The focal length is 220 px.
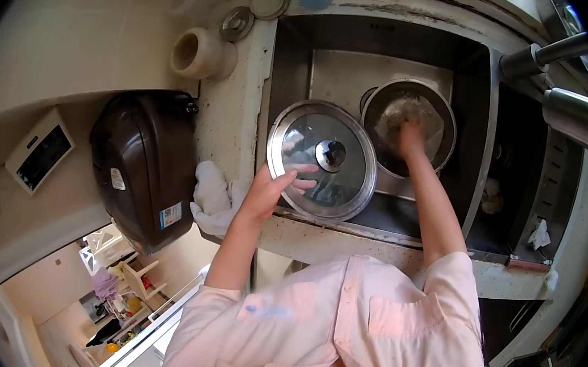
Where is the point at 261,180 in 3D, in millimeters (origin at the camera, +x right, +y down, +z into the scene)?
(-50, -4, 333)

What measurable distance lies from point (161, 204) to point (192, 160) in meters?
0.12

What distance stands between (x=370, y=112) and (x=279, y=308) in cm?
45.1

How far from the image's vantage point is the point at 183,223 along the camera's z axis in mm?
451

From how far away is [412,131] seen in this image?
408mm

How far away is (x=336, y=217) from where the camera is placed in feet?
1.23

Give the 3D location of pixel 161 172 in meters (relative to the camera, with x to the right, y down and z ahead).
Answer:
(-0.236, -0.021, 0.338)

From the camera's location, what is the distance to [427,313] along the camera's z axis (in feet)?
0.64

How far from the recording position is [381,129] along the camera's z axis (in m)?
0.50

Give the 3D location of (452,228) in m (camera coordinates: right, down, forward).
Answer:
(0.247, 0.067, 0.269)

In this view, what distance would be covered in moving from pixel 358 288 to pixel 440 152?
1.262 ft

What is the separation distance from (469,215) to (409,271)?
0.17 m

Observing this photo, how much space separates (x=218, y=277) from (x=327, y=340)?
0.23 m

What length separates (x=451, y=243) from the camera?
0.26m

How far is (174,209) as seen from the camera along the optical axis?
0.40m

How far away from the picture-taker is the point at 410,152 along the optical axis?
0.39 m

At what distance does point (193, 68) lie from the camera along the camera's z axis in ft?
1.03
